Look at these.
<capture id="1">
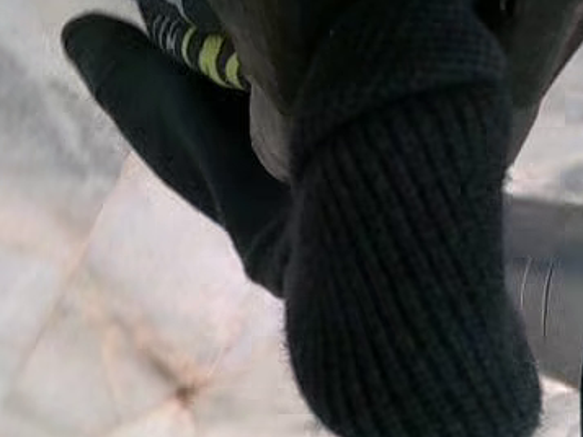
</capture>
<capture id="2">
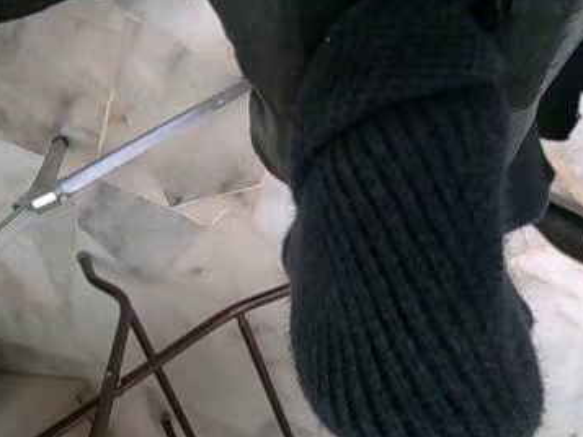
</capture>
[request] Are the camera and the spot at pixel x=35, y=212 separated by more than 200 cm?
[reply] No.
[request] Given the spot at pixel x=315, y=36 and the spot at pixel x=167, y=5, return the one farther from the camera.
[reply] The spot at pixel x=167, y=5.
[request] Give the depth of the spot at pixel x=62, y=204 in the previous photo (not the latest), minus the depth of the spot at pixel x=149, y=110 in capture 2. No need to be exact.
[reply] -25 cm.
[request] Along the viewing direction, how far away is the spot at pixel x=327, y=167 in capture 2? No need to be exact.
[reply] Roughly 6 cm.
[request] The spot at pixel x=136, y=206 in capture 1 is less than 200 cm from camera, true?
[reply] Yes.
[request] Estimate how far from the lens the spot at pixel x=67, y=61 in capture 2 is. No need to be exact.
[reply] Roughly 106 cm.
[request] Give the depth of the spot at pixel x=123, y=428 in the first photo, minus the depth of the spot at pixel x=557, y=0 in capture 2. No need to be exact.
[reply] 91 cm.
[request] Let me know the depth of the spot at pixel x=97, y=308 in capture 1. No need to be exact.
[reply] Roughly 87 cm.
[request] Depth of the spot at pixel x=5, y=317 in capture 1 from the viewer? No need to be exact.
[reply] Roughly 86 cm.
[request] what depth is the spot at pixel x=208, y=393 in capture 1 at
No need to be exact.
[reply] Roughly 97 cm.
